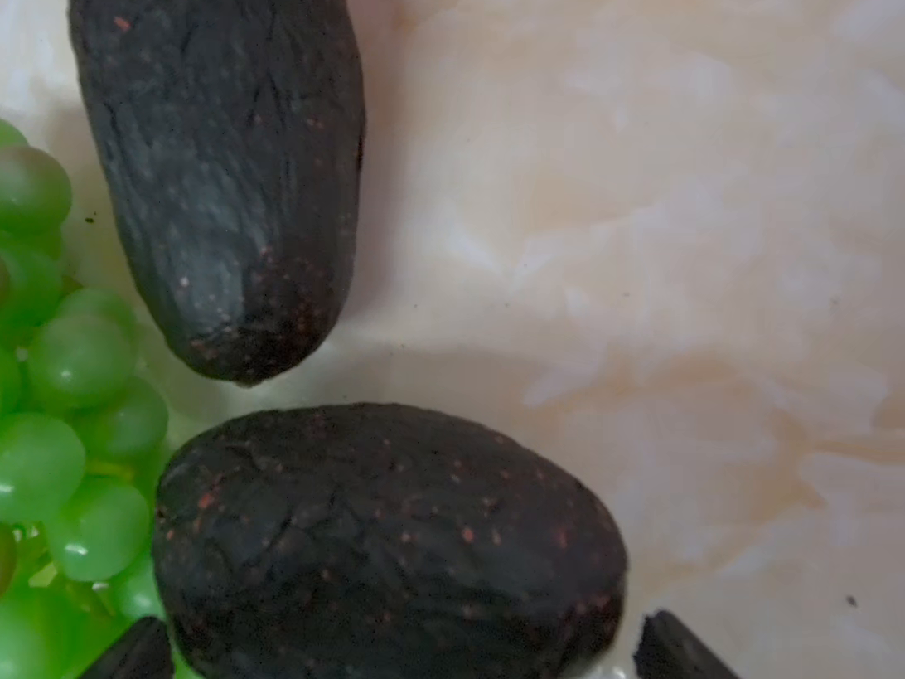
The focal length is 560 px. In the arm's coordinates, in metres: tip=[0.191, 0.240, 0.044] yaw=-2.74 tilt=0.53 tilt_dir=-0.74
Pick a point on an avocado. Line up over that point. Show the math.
Avocado: pixel (384, 562)
Where the gripper would land: (393, 642)
Error right in the image ~ 0.001 m
Error up in the image ~ 0.017 m
Image right, in the arm's axes = (cos(yaw), sin(yaw)) = (cos(-2.74), sin(-2.74)) = (-0.920, -0.391)
Image up, in the arm's axes = (-sin(yaw), cos(yaw)) = (0.391, -0.920)
Move = error right * image right + error up * image up = 0.001 * (-0.920, -0.391) + 0.017 * (0.391, -0.920) = (0.006, -0.016) m
Goal = tip + move = (0.191, 0.240) + (0.006, -0.016) = (0.197, 0.224) m
Distance to move = sqrt(0.006**2 + (-0.016)**2) = 0.017 m
Lined up to begin with (within 0.02 m)? 0.017 < 0.02, so yes
